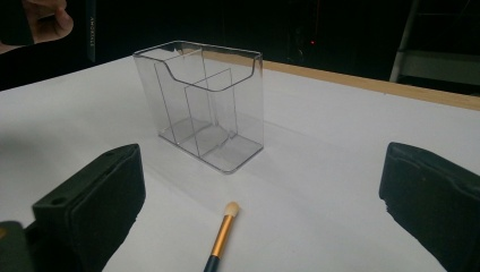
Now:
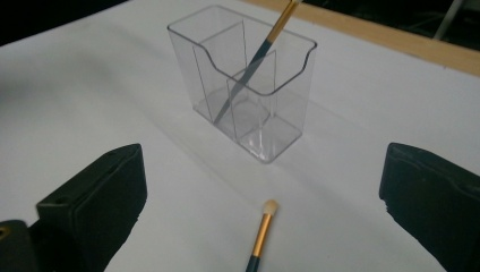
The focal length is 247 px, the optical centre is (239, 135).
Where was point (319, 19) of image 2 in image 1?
[278, 69]
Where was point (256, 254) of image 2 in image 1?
[215, 254]
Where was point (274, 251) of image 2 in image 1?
[235, 251]
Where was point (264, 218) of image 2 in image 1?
[224, 219]
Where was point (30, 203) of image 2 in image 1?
out of view
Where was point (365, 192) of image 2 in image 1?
[326, 190]
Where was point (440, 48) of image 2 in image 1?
[380, 84]
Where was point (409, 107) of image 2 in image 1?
[359, 122]
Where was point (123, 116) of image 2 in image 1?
[86, 145]
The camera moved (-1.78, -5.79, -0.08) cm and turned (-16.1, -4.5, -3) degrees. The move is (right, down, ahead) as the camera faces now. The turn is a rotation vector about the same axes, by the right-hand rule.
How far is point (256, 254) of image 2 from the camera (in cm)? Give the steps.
Same point in image 1: (215, 254)
Lens distortion: small
With the camera's turn undone = (215, 254) rotated by (16.1, 4.5, 3) degrees = (232, 176)
Disparity in y = 176 − 254 = -78 px
Pixels from centre = 176 − 135 = 41 px
Depth = (focal length × move down − pixels from centre × move ahead) ÷ disparity = (247 × (-5.79) − 41 × (-0.08)) ÷ (-78) = (-1430.13 − (-3.28)) ÷ (-78) = -1426.85 ÷ (-78) = 18.3 cm
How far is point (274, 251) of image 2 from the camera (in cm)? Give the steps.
Same point in image 1: (235, 251)
Lens distortion: small
With the camera's turn undone = (235, 251) rotated by (16.1, 4.5, 3) degrees = (250, 175)
Disparity in y = 175 − 251 = -76 px
Pixels from centre = 175 − 135 = 40 px
Depth = (focal length × move down − pixels from centre × move ahead) ÷ disparity = (247 × (-5.79) − 40 × (-0.08)) ÷ (-76) = (-1430.13 − (-3.2)) ÷ (-76) = -1426.93 ÷ (-76) = 18.8 cm
